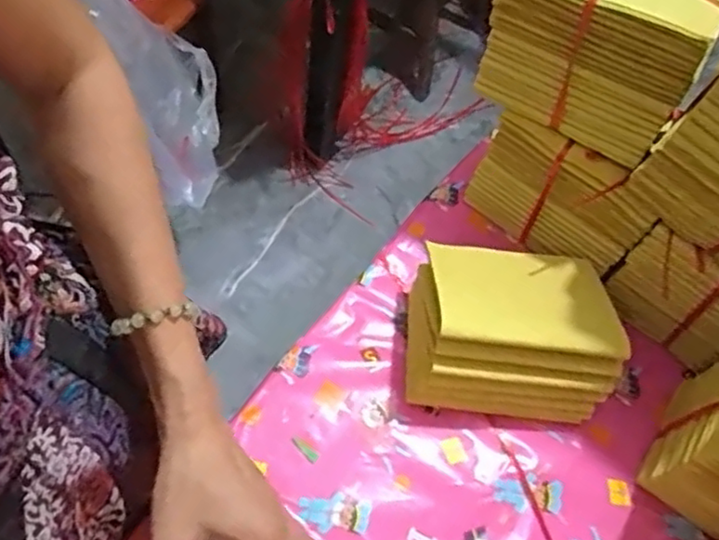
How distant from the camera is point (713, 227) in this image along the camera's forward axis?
1.730 feet

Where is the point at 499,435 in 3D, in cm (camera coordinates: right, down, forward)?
(12.4, 14.5, 60.6)

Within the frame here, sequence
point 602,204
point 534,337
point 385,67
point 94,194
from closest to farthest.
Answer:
point 94,194 → point 534,337 → point 602,204 → point 385,67

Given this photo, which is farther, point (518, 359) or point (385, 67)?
point (385, 67)

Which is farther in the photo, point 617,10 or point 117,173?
point 617,10

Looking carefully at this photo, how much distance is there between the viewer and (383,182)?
1.66 metres

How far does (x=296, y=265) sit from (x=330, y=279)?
0.268ft

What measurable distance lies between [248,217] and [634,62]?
1175mm

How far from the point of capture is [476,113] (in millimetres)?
1726

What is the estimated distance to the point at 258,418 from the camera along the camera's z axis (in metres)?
0.59

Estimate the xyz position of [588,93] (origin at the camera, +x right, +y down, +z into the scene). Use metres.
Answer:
(0.185, -0.143, 0.532)

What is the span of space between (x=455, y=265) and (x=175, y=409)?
0.948 feet

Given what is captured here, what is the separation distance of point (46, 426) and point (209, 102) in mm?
870

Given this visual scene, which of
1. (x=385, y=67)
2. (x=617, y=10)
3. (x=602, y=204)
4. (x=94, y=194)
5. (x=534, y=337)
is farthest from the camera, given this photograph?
(x=385, y=67)

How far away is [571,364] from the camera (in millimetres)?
555

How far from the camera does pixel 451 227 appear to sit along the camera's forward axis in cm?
70.9

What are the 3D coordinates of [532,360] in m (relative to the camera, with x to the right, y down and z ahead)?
(0.142, 0.073, 0.554)

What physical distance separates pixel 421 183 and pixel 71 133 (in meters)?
1.36

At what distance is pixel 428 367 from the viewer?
55.9cm

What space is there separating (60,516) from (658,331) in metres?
0.52

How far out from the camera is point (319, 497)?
0.57 m

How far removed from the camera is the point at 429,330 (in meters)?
0.56

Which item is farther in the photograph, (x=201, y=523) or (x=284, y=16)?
(x=284, y=16)
